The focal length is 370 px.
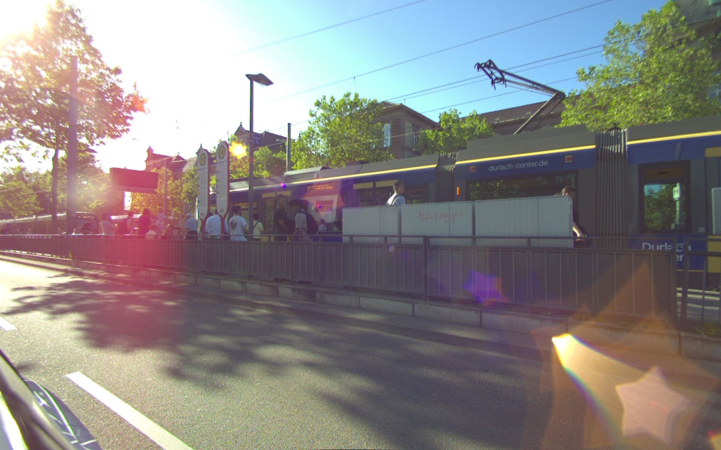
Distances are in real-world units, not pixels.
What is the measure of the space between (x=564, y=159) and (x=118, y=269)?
41.8ft

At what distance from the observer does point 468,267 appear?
5.14m

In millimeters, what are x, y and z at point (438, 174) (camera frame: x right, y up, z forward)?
(2088, 1193, 9416)

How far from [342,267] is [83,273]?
34.9 ft

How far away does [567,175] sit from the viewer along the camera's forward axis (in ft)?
25.1

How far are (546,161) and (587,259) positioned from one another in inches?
166

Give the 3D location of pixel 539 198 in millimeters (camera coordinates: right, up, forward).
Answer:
(2305, 309, 4681)

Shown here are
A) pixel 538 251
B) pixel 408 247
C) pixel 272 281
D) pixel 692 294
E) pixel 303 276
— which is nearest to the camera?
pixel 692 294

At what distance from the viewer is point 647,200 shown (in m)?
8.43

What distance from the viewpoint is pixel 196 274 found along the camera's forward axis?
928 cm

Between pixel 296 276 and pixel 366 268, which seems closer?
pixel 366 268

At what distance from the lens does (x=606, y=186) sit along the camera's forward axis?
7.25 m

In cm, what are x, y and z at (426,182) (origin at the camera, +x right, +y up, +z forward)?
(185, 103, 969)

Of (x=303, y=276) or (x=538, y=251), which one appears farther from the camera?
(x=303, y=276)

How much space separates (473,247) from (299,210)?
3.44 metres

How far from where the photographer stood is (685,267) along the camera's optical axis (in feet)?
12.4

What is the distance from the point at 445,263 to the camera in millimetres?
5339

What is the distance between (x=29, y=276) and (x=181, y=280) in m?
7.89

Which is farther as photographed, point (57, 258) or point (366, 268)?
point (57, 258)

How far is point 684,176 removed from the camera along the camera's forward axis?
21.5ft

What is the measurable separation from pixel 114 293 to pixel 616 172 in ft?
37.0

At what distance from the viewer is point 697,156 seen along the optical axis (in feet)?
21.2

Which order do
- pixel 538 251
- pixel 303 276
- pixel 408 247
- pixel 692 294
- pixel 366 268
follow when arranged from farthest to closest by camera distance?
pixel 303 276 > pixel 366 268 > pixel 408 247 > pixel 538 251 > pixel 692 294
